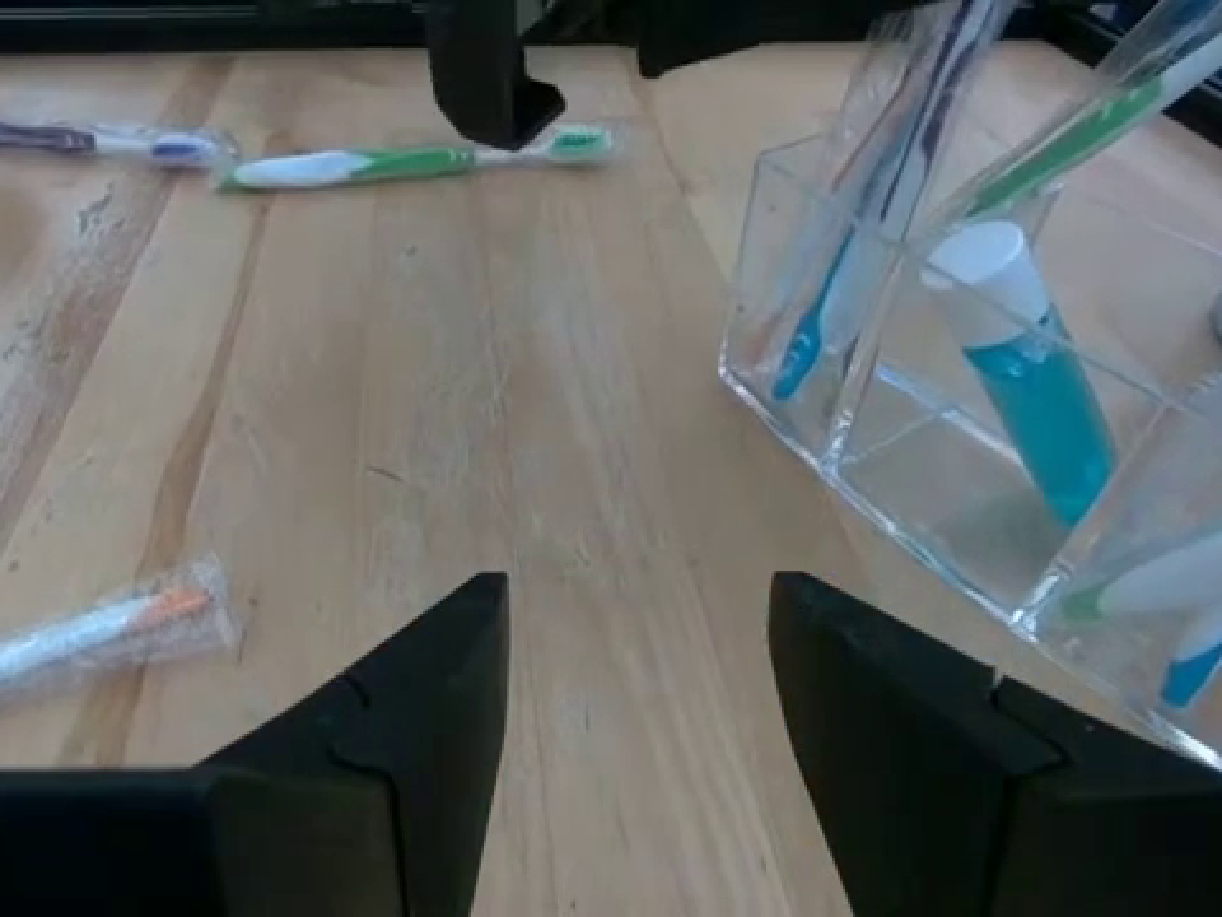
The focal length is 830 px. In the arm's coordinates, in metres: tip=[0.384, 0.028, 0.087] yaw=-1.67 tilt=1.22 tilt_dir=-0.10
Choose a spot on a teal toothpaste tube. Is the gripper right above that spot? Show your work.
Teal toothpaste tube: pixel (1027, 383)
Spot straight below the gripper: (614, 879)
Gap right in the picture ≈ 0.101 m
Gap up in the picture ≈ 0.089 m
Picture right, in the arm's axes = (cos(yaw), sin(yaw)) = (cos(-1.67), sin(-1.67)) = (-0.099, -0.995)
Picture up, in the arm's axes = (-sin(yaw), cos(yaw)) = (0.995, -0.099)
Move = gap right × picture right + gap up × picture up = 0.101 × (-0.099, -0.995) + 0.089 × (0.995, -0.099) = (0.079, -0.109) m
New position = tip + move = (0.384, 0.028) + (0.079, -0.109) = (0.463, -0.081) m
Length of the move = √(0.079² + (-0.109)²) = 0.135 m
Lined up (within 0.02 m)? 0.135 ≥ 0.02, so no
